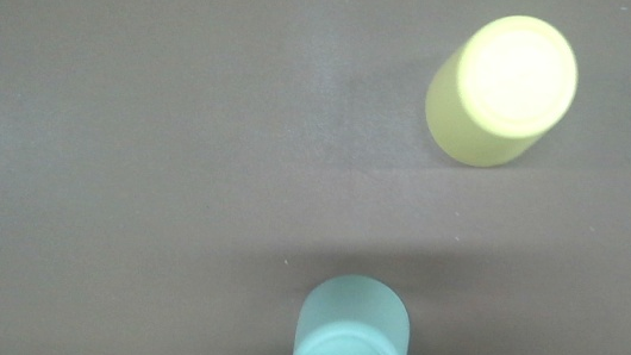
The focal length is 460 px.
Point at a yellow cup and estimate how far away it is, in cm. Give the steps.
Position in the image: (504, 89)
Edge pixels: (461, 47), (541, 135)
Size in the image = sqrt((541 - 461)**2 + (135 - 47)**2) = 119 px
Physical size ~ 5.6 cm
Depth = focal length * physical size / size in the image = 460 * 5.6 / 119 = 21.6 cm
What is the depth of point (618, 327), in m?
0.307
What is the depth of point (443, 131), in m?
0.270
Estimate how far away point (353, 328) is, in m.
0.226
